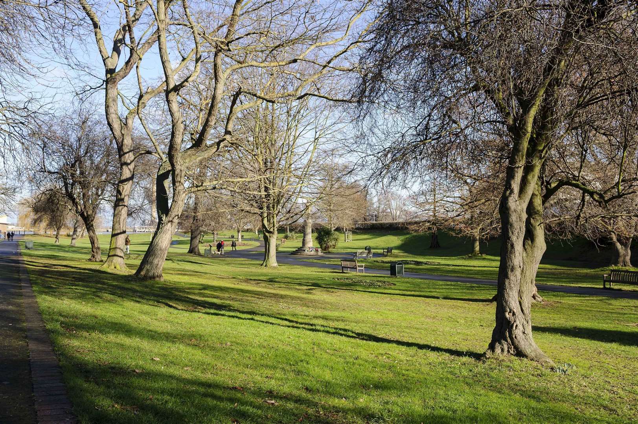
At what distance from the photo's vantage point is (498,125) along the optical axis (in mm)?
11195

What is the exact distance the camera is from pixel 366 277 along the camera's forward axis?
24.7 meters

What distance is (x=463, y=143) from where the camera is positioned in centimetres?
880

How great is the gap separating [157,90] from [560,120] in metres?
14.4

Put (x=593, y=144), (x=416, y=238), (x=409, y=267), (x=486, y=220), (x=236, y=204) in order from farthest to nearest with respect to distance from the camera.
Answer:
(x=416, y=238) > (x=409, y=267) > (x=236, y=204) > (x=486, y=220) > (x=593, y=144)

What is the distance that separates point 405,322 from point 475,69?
6.73 m

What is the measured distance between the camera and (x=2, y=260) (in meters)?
21.4

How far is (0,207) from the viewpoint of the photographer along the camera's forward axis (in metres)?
38.3

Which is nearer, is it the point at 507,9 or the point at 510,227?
the point at 507,9

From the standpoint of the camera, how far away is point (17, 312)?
813 cm

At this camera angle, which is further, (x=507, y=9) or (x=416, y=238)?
(x=416, y=238)

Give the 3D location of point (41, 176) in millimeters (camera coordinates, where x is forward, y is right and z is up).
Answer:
(15758, -9205, 1165)

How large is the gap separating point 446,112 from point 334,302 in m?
8.14

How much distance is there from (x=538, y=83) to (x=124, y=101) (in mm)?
16194

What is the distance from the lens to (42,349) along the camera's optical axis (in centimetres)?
594

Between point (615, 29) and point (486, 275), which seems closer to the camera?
point (615, 29)

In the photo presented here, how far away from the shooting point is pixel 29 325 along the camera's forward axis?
23.7 ft

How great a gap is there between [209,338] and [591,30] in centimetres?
737

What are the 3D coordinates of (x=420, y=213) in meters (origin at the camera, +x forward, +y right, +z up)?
(30.03, 6.40, -0.09)

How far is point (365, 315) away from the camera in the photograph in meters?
12.4

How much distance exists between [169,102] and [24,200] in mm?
26283

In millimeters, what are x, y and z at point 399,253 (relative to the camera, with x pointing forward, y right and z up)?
(56281, 9486, -4860)

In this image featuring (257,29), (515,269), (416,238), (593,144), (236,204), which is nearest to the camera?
(515,269)
